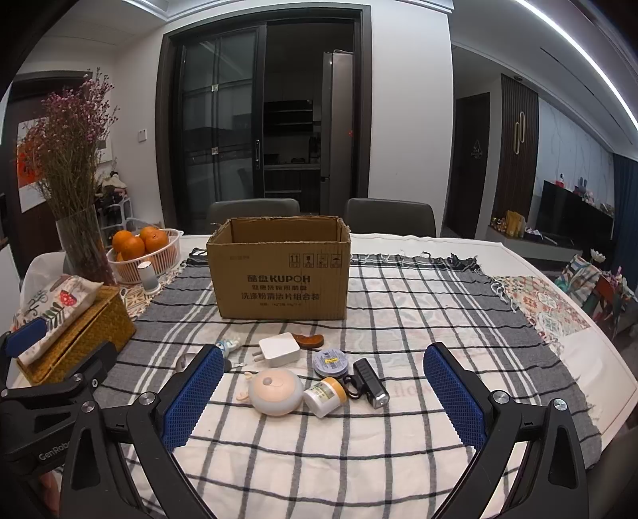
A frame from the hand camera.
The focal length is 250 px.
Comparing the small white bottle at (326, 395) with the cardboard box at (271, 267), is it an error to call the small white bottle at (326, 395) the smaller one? no
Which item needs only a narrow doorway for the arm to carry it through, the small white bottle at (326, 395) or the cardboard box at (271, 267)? the small white bottle
